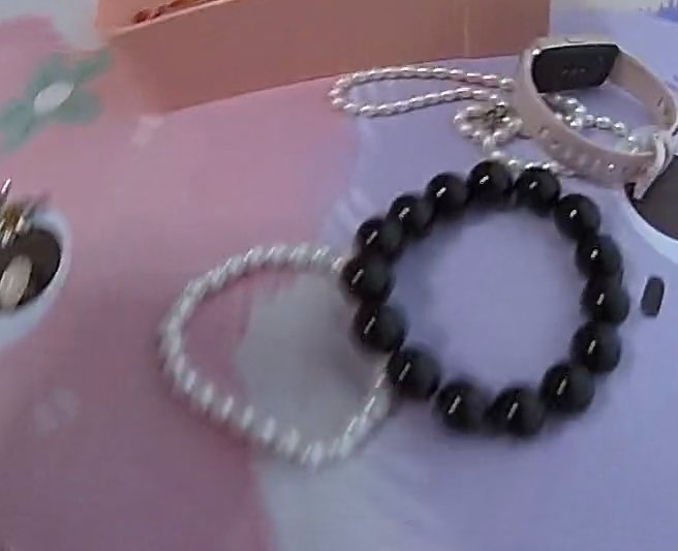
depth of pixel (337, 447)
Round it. The depth is 17 centimetres.
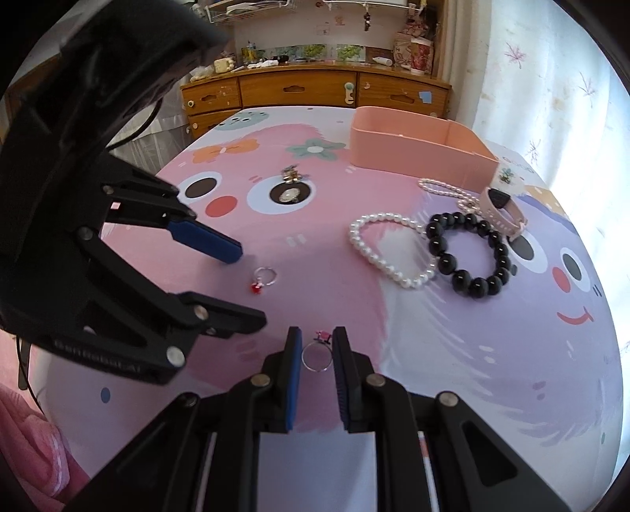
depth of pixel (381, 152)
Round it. The depth is 23 centimetres.
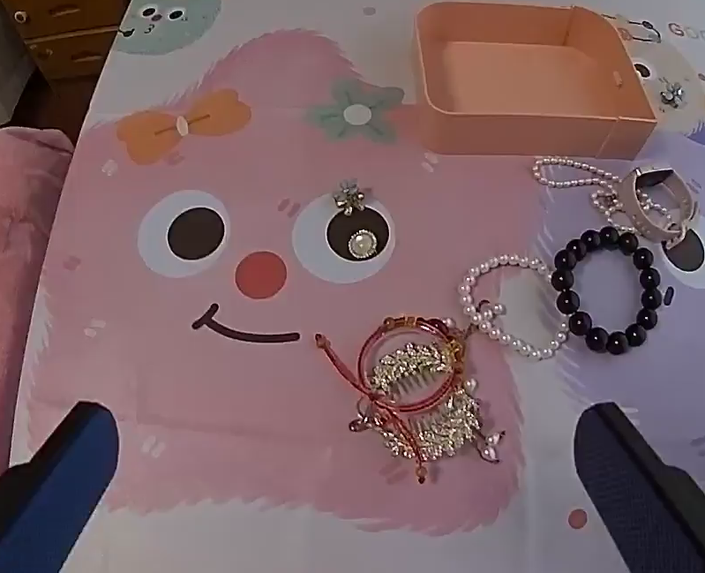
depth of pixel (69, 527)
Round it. The depth is 8 centimetres.
